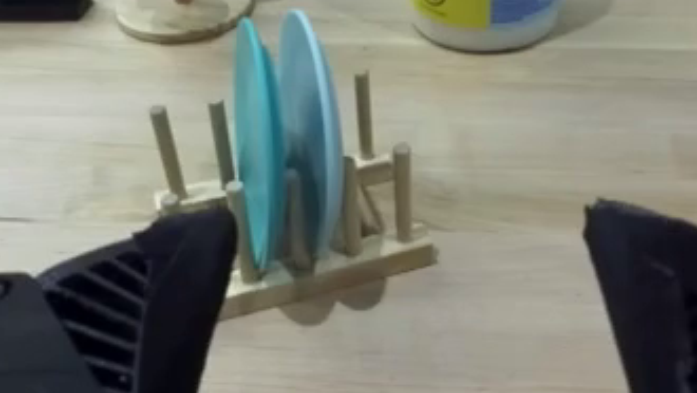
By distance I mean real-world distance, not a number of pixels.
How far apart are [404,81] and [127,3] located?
227 millimetres

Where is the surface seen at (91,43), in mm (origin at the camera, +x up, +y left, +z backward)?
(110, 182, -561)

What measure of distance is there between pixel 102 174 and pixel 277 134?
0.18 metres

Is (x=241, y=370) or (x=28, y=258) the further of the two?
(x=28, y=258)

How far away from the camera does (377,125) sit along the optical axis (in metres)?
0.47

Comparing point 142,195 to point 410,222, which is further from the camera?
point 142,195

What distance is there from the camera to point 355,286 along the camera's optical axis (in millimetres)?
376

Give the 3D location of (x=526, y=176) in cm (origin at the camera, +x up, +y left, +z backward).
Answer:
(1.1, -10.0, -42.6)

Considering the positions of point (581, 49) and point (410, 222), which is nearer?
point (410, 222)

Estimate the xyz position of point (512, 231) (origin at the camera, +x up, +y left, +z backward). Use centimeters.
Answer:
(-1.8, -8.5, -39.5)

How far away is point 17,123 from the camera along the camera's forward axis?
1.616 ft

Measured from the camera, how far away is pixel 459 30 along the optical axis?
510 millimetres

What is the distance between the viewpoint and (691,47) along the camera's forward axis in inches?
20.13

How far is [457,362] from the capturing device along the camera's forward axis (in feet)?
1.11

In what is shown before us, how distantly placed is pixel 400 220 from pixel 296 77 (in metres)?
0.09

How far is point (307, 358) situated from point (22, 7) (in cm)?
38.7

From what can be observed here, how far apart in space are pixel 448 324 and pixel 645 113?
0.21 meters

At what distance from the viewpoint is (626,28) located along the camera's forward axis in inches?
21.06

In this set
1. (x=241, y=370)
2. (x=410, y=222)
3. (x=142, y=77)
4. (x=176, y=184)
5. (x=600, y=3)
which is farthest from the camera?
(x=600, y=3)

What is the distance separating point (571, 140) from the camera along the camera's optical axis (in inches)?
17.56

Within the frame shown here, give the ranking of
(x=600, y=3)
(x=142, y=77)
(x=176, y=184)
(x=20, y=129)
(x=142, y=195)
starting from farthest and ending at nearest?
(x=600, y=3) > (x=142, y=77) > (x=20, y=129) > (x=142, y=195) > (x=176, y=184)

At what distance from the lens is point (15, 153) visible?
47.1cm

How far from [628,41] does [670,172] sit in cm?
14.1
